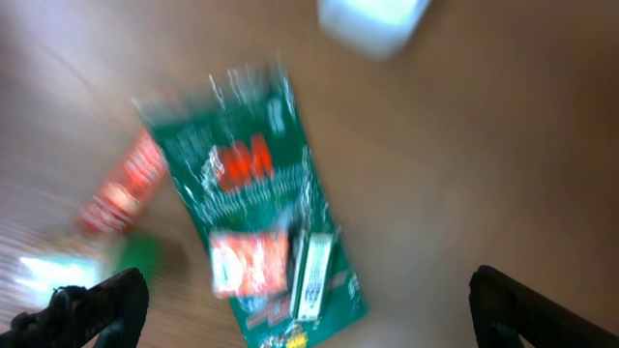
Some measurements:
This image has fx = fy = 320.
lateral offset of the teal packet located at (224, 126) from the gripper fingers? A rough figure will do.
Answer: Left 8 centimetres
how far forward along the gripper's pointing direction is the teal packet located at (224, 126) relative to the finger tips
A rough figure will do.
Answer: Roughly 23 centimetres
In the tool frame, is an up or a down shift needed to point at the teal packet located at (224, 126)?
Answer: Down
